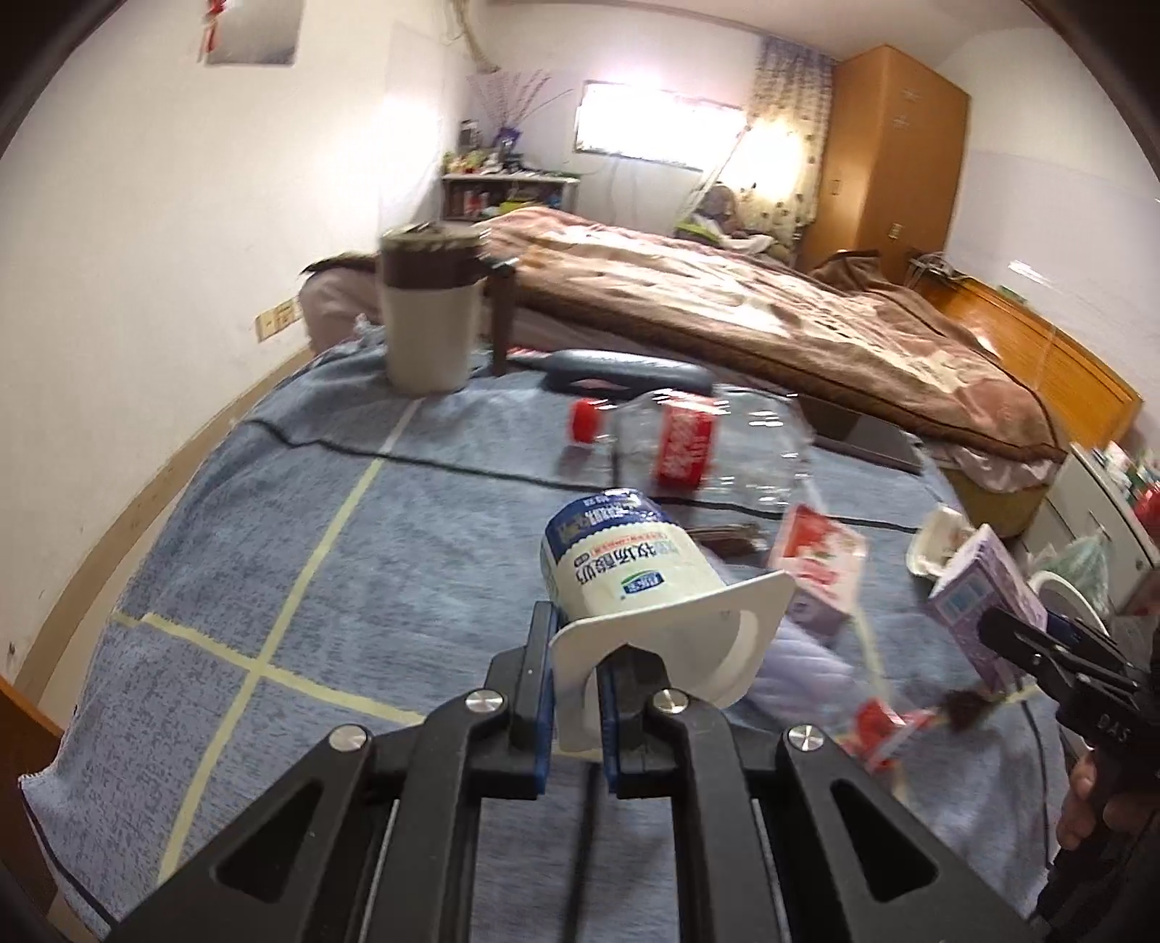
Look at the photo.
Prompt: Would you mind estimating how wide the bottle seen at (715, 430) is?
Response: 6.1 centimeters.

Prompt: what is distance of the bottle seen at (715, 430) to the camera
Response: 25.5 centimeters.

